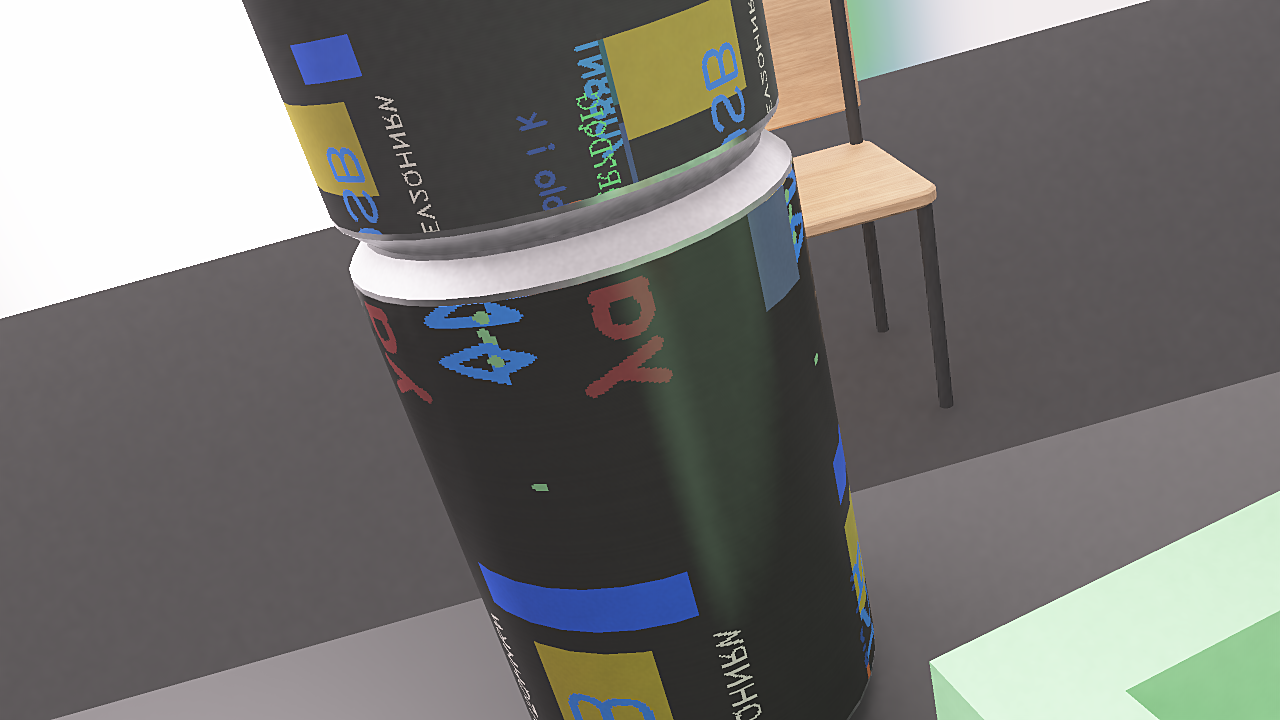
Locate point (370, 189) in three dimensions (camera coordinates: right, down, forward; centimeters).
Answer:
(-3.6, -2.3, 12.6)

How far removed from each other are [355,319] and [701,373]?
3232 mm

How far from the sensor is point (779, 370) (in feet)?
0.47

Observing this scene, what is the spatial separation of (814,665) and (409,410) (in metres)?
0.08

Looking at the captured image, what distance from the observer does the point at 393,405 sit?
2533 millimetres

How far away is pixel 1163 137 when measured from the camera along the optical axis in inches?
114.24

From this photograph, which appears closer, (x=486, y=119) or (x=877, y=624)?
(x=486, y=119)

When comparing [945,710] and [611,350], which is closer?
[945,710]

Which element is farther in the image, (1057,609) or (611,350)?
(611,350)

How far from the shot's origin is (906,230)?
108.03 inches

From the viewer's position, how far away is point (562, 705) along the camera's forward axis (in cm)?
16.7

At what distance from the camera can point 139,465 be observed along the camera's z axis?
8.485 feet

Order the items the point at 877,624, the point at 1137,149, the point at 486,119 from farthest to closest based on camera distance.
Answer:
the point at 1137,149, the point at 877,624, the point at 486,119

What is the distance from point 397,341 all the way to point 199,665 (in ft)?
6.13

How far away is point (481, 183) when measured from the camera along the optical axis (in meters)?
0.12

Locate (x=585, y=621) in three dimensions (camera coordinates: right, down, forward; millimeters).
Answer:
(-9, 42, 151)

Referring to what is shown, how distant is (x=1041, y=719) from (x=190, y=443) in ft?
9.39

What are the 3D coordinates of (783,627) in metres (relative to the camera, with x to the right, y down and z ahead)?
(0.024, 0.044, 0.157)

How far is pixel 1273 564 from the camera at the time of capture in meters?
0.09

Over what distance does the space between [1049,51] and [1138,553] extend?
4.47 metres

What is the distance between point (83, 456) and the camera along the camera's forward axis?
273.5cm

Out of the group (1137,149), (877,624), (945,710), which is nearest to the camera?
(945,710)

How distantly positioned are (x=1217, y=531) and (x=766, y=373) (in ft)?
0.20
